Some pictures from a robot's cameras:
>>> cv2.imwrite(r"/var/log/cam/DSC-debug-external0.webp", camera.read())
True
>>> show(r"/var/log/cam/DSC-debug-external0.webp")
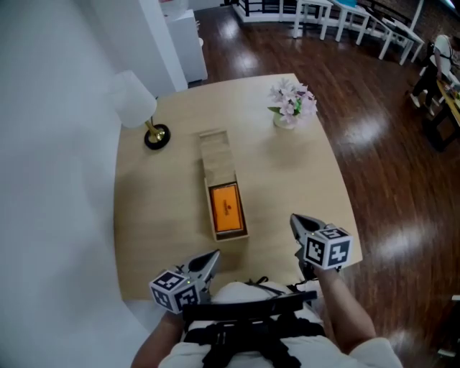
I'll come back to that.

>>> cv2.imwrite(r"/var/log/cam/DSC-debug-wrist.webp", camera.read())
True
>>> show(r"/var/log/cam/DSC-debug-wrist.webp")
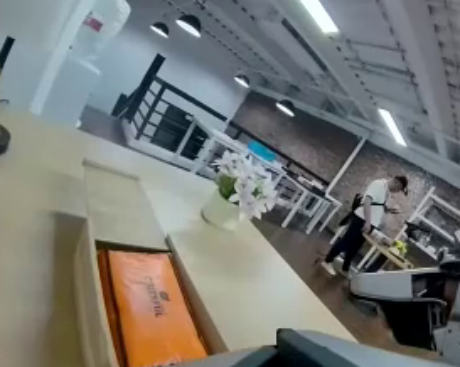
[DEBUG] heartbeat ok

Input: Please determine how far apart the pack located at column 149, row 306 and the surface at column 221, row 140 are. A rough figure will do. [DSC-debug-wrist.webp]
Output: Around 2.89 m
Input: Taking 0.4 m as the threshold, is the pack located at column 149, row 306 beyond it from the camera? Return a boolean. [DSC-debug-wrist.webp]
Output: False
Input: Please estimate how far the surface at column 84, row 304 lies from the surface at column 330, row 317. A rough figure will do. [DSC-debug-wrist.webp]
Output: Around 0.53 m
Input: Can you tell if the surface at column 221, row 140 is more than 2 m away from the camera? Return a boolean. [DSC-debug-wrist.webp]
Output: True
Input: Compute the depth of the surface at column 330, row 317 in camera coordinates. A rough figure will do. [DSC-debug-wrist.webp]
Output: Around 0.53 m
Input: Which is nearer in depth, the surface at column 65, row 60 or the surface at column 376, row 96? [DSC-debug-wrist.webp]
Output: The surface at column 65, row 60
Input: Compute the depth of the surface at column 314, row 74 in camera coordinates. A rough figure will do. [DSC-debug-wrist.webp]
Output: Around 4.76 m
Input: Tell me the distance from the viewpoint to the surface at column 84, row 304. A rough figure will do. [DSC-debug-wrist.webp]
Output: Around 0.23 m
